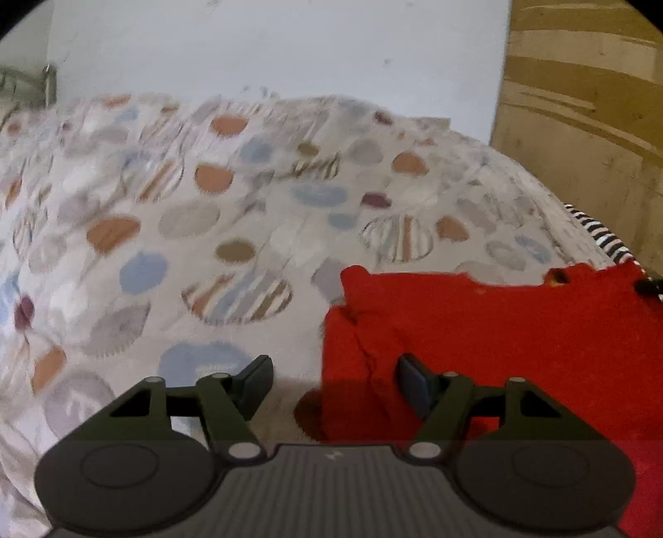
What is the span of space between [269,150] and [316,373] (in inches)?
14.20

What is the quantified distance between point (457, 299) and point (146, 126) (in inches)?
21.34

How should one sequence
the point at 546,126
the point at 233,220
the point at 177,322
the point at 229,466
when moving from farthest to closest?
the point at 546,126 → the point at 233,220 → the point at 177,322 → the point at 229,466

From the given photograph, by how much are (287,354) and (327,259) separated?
0.397ft

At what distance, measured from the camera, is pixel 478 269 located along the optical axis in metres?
0.290

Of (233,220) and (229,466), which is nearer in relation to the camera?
(229,466)

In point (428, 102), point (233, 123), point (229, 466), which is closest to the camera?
point (229, 466)

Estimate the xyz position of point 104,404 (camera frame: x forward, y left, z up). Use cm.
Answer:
(13.7, 14.0, -7.1)

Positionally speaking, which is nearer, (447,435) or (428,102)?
(447,435)

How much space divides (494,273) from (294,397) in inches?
9.63

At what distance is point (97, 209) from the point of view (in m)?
0.261

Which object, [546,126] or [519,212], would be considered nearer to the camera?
[519,212]

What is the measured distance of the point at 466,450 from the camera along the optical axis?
0.055 metres

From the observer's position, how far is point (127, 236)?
0.260m

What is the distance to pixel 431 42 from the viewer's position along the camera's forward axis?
1.017 metres

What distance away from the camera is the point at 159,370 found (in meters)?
0.160

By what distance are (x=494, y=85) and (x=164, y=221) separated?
1.606 m

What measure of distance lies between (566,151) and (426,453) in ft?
4.268

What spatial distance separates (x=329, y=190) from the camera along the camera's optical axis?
0.381 m

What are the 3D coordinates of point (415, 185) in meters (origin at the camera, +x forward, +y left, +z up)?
(0.415, -0.115, 0.148)

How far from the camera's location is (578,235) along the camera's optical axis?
0.431 metres

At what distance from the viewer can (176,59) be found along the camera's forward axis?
932mm

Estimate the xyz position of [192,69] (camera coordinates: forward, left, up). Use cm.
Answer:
(98.2, 62.6, 95.3)
